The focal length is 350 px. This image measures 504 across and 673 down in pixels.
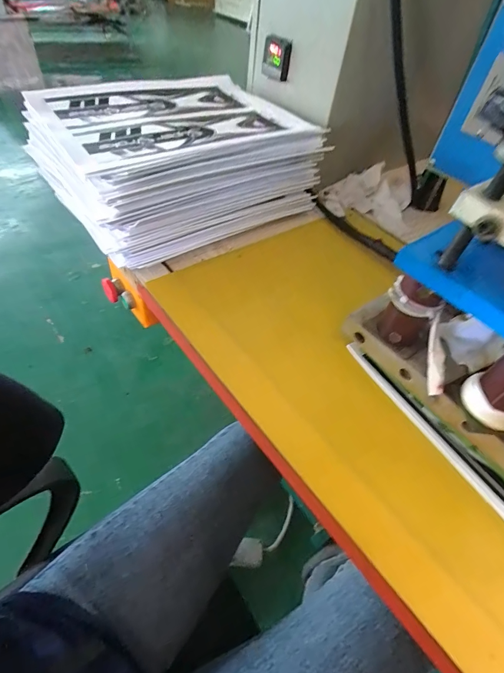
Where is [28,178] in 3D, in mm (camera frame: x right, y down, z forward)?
(-1297, -918, 2045)

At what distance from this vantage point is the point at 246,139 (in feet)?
1.441

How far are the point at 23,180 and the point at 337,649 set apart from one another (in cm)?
255.3

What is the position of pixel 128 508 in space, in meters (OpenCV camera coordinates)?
(-0.175, 0.244, 0.500)

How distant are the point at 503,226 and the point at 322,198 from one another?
44.7cm

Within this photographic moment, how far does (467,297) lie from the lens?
11.05 inches

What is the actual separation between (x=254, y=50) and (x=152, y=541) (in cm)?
79.9

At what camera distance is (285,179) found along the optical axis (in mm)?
516

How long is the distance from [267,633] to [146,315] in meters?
0.443

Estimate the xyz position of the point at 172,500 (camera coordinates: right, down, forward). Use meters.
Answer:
(-0.112, 0.231, 0.497)

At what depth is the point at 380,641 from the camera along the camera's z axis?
376mm

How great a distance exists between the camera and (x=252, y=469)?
525 millimetres

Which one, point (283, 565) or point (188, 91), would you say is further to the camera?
point (283, 565)

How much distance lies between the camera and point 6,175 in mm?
2110

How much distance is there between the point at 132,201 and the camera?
37.4cm

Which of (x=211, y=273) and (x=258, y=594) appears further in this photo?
(x=258, y=594)

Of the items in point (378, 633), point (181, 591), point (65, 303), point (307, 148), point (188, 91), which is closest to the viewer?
point (378, 633)

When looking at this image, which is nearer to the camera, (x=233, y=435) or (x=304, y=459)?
(x=304, y=459)

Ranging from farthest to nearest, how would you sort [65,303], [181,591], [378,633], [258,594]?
[65,303]
[258,594]
[181,591]
[378,633]

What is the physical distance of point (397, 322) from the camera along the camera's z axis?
0.339 meters

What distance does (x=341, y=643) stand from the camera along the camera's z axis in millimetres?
382

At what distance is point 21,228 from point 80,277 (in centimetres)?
57.6

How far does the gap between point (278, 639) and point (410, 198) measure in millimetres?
709
